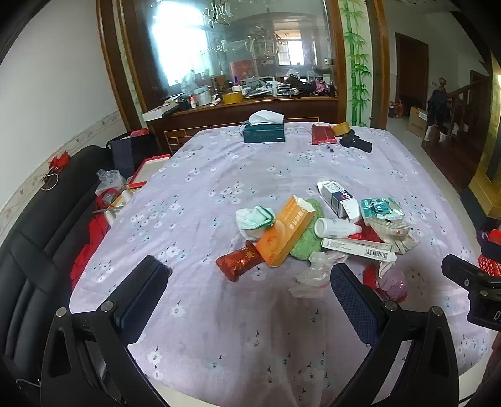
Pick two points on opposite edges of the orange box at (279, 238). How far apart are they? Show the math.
Real size ≈ 10.5 cm
Edges: (264, 260), (305, 201)
Apparent size = sqrt((305 - 264)^2 + (260 - 201)^2) = 72 px
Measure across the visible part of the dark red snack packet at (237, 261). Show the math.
Real size ≈ 6.2 cm
Edges: (222, 272), (255, 249)
Apparent size = sqrt((255 - 222)^2 + (272 - 249)^2) = 40 px
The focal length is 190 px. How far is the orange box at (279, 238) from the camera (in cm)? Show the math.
Depth = focal length * real size / apparent size = 190 * 10.5 / 72 = 27.7 cm
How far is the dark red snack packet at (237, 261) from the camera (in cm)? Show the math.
Depth = focal length * real size / apparent size = 190 * 6.2 / 40 = 29.4 cm
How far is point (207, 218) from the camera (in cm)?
40.0
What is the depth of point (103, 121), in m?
1.14
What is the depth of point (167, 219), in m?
0.41
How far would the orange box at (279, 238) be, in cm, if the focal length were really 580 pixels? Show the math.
Depth = focal length * real size / apparent size = 580 * 10.5 / 72 = 84.6 cm
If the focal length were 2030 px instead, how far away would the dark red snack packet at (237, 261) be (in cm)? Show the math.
Depth = focal length * real size / apparent size = 2030 * 6.2 / 40 = 314.6 cm
